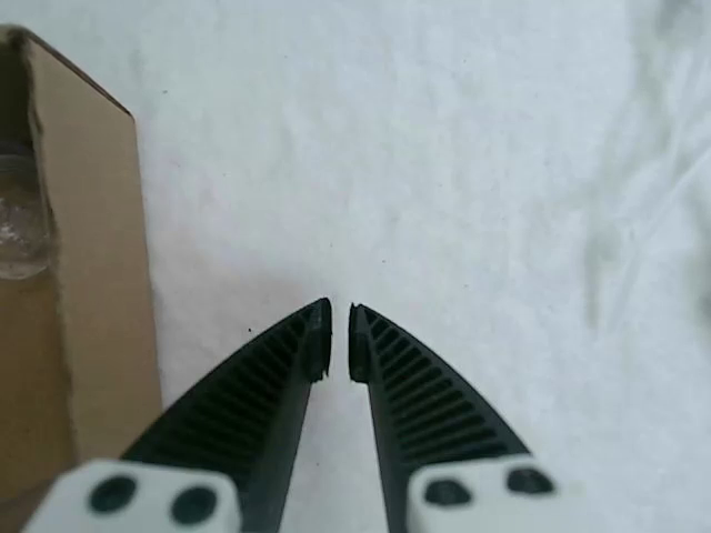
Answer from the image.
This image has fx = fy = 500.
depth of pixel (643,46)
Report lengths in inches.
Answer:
6.5
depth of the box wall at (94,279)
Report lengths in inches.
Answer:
4.7
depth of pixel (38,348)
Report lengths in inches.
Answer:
6.1
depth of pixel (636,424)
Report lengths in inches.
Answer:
6.2
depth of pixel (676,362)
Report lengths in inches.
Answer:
6.2
